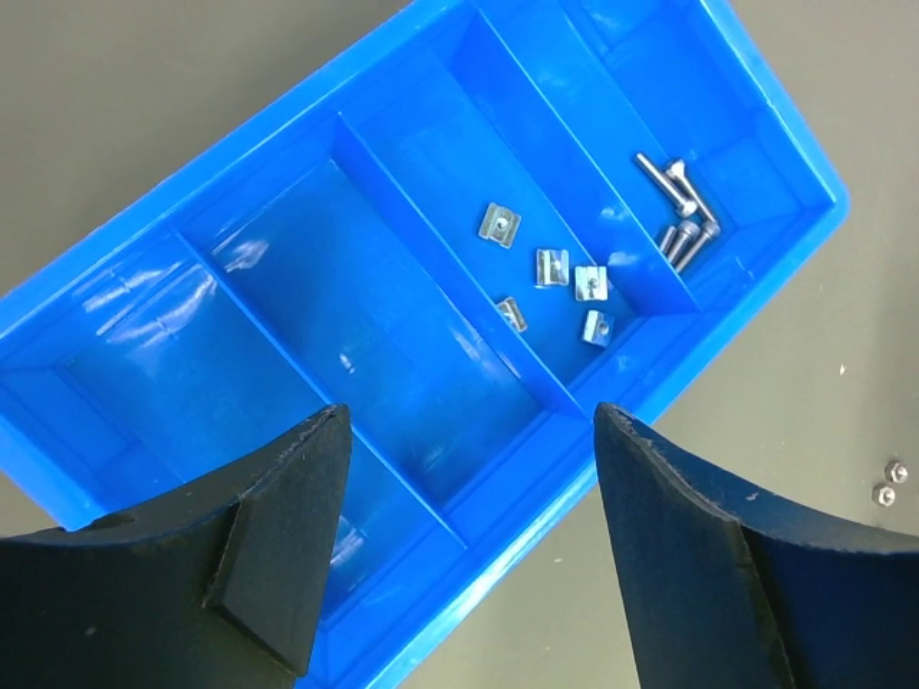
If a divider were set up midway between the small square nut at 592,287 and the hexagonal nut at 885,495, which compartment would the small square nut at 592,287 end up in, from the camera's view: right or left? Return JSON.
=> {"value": "left"}
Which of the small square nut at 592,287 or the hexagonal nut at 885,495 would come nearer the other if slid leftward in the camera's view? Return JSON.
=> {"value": "the hexagonal nut"}
